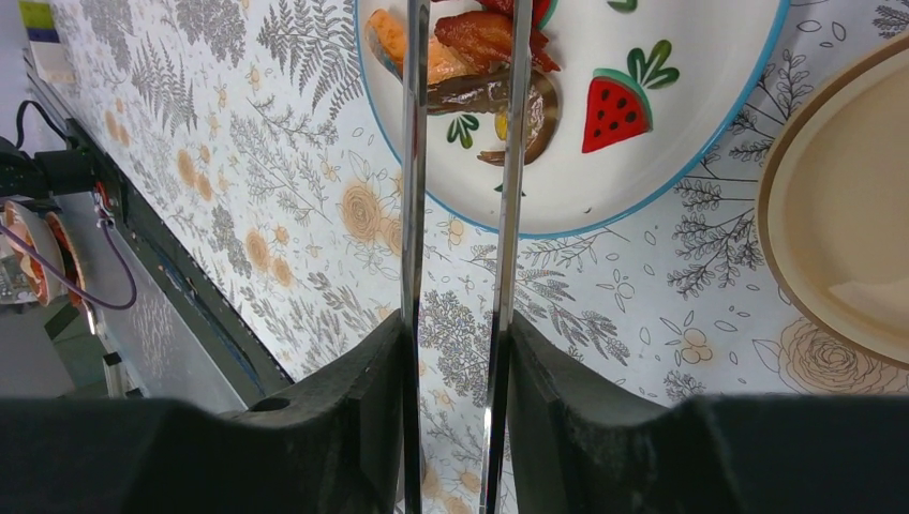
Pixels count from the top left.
Among the beige round dish at column 834, row 182 and the white plate at column 585, row 187, the end effector's fingertips are closer to the white plate.
